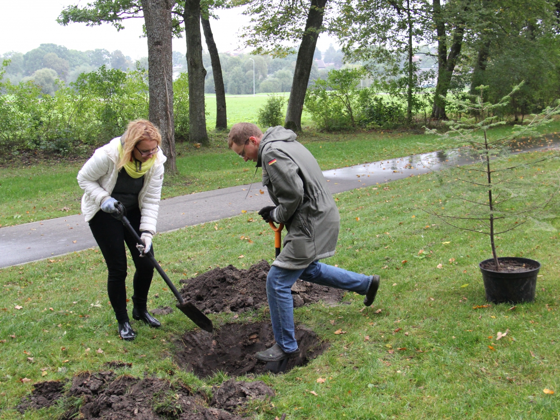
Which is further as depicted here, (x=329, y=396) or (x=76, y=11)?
(x=76, y=11)

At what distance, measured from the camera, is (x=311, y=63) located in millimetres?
21532

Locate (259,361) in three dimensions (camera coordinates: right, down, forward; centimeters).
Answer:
(-18, 134, 419)

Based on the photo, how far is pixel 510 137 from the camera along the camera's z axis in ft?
13.7

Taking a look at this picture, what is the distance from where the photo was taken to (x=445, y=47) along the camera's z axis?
22163mm

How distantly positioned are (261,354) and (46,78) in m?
45.4

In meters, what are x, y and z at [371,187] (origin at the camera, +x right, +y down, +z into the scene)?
(2.14, -0.52, 11.04)

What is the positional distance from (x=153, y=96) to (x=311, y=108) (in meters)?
13.2

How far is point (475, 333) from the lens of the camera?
12.8 feet

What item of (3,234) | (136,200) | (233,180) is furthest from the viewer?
(233,180)

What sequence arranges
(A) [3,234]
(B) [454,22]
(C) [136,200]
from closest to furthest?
1. (C) [136,200]
2. (A) [3,234]
3. (B) [454,22]

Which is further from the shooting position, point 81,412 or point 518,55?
point 518,55

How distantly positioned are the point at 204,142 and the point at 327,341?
1626 centimetres

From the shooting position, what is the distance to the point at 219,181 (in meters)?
13.2

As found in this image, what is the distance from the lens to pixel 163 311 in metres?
5.00

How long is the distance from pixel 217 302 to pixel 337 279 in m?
1.54

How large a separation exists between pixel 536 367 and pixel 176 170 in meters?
11.3

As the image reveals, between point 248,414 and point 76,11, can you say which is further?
point 76,11

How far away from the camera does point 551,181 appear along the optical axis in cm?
425

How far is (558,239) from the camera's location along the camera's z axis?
19.5 ft

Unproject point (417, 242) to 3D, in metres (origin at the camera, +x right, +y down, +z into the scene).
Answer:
(1.89, 0.44, 6.48)

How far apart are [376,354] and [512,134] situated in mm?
2257

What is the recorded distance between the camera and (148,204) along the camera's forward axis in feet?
14.3
